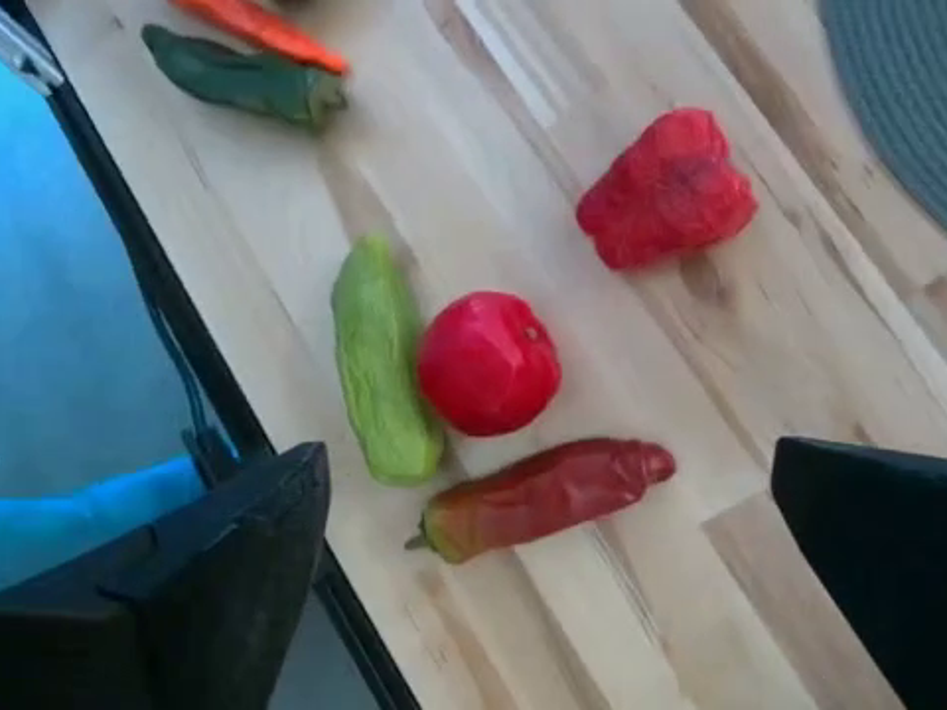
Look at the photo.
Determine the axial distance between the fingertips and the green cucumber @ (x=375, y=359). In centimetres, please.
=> The green cucumber @ (x=375, y=359) is 19.7 cm ahead.
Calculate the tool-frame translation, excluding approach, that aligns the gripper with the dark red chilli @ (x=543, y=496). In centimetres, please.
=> The in-plane displacement from the gripper axis to the dark red chilli @ (x=543, y=496) amounts to 1.2 cm to the right and 11.0 cm down.
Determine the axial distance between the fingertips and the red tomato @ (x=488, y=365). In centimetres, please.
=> The red tomato @ (x=488, y=365) is 16.1 cm ahead.
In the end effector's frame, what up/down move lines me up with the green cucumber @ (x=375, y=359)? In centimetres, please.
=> The gripper's vertical error to the green cucumber @ (x=375, y=359), expressed in its own frame, is 5.6 cm down.
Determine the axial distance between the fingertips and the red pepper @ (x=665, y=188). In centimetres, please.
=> The red pepper @ (x=665, y=188) is 17.4 cm ahead.
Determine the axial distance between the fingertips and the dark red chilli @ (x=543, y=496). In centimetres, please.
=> The dark red chilli @ (x=543, y=496) is 16.1 cm ahead.
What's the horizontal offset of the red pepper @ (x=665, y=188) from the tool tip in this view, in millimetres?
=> 59 mm to the right, more or less.
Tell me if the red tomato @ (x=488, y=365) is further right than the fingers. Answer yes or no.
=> No
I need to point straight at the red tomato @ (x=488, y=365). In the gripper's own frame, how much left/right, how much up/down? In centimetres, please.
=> To line the gripper up with the red tomato @ (x=488, y=365) in its own frame, it should move 1.4 cm to the left and 4.5 cm down.
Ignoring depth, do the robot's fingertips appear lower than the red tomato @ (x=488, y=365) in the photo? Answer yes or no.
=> Yes.
